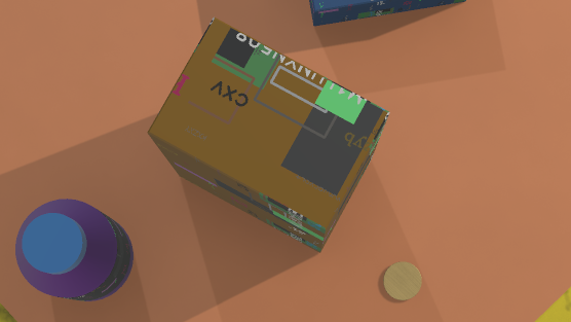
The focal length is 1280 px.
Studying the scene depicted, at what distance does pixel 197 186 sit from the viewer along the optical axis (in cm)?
76.0

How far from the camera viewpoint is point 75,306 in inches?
29.57

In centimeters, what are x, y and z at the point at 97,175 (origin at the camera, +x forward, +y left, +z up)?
(76.2, 11.1, -0.9)

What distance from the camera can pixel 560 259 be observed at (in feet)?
2.465

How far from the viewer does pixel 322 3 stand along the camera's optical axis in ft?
2.419

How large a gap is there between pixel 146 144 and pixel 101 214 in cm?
9.4

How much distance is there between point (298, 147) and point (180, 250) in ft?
0.594

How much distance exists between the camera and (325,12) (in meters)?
0.743

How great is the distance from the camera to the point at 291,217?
2.055 feet

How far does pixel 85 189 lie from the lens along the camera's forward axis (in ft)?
2.495

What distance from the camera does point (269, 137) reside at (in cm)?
59.8

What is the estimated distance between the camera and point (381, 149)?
762 millimetres

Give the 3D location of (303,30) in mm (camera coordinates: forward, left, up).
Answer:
(772, -11, 79)

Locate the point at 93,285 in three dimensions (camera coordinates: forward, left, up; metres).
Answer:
(0.674, 0.100, -0.065)
